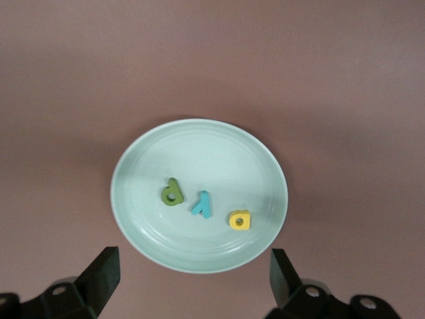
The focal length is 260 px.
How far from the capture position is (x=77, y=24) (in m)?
0.248

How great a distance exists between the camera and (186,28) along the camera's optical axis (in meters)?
0.247

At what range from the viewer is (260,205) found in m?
0.305

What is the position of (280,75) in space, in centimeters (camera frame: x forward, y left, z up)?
(26.0, -6.7, 8.6)

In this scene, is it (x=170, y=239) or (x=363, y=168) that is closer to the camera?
(x=363, y=168)

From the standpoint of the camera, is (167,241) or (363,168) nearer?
(363,168)

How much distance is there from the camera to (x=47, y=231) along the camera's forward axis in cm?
34.1

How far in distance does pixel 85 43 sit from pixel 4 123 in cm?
13.6

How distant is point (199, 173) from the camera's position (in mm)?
297

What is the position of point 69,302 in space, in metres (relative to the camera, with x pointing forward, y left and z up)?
(0.098, 0.056, -0.055)

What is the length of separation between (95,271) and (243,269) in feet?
0.880

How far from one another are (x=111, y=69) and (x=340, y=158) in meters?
0.266

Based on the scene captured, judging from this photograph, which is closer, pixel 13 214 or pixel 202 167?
pixel 202 167

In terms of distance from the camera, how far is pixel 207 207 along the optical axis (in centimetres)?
30.6

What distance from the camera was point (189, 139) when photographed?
0.922 feet

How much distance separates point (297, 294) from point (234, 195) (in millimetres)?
203

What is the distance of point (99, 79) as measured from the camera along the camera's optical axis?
26.7 centimetres
